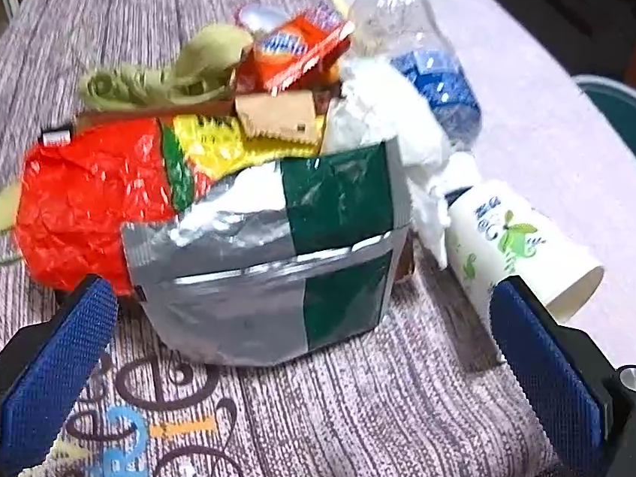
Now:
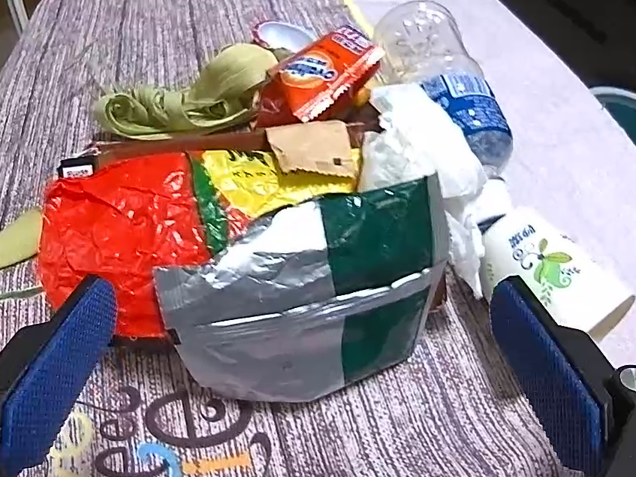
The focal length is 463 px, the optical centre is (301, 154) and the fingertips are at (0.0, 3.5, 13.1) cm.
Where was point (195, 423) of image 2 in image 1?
[163, 387]
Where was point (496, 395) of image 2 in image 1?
[464, 368]
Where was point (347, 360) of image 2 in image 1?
[310, 325]
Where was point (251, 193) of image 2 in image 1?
[217, 157]
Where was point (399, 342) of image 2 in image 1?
[363, 309]
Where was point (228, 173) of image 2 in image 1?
[196, 137]
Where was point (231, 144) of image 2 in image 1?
[201, 111]
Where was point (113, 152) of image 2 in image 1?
[89, 120]
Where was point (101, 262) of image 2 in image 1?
[74, 222]
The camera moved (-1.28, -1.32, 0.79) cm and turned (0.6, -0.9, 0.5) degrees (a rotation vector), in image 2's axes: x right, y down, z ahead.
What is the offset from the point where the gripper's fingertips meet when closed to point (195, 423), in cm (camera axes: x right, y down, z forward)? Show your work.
Match in image 1: (163, 387)
Lens distortion: too large to triangulate
Depth ≈ 19.7 cm
Right of the camera ≈ -5.2 cm
Down from the camera ≈ 13.3 cm
From the fingertips = (right, down, depth) - fingertips = (-5.2, 13.3, 19.7) - (0.0, 3.5, 13.1) = (-5.2, 9.8, 6.6) cm
Between the fingers? no
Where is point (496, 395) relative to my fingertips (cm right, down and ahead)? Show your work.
Match in image 1: (464, 368)
Lens distortion: too large to triangulate
Depth ≈ 20.6 cm
Right of the camera ≈ 10.4 cm
Down from the camera ≈ 12.8 cm
From the fingertips = (right, down, depth) - fingertips = (10.4, 12.8, 20.6) - (0.0, 3.5, 13.1) = (10.4, 9.3, 7.5) cm
Between the fingers? no
